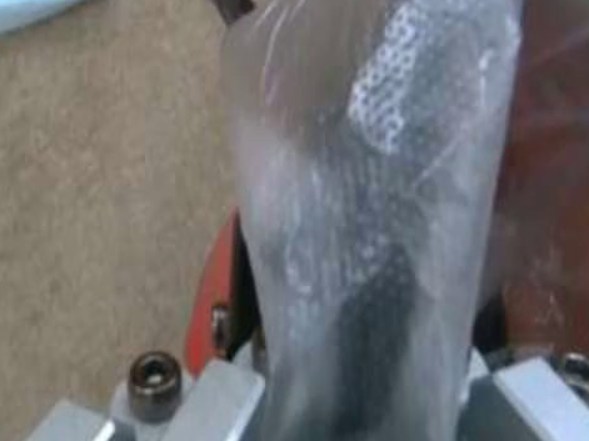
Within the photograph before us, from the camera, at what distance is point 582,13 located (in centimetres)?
16.4

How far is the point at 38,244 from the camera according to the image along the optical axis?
0.385 meters

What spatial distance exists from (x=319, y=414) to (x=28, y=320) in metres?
0.332

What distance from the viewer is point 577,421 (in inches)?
3.12

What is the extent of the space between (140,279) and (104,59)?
122 millimetres

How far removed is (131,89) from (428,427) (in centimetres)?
36.9

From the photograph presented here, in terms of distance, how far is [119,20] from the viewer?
430 millimetres

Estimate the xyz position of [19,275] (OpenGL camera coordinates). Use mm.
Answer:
(-174, -26, -379)

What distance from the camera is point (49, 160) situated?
39.8 centimetres

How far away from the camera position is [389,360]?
86 mm

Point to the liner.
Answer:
(384, 160)

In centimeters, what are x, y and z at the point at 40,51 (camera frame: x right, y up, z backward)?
(-17.7, 8.8, -41.5)

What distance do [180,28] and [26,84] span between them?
4.35 inches

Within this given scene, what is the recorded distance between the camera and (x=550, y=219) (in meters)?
0.214

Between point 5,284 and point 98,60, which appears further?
point 98,60

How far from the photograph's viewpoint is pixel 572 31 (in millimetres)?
168
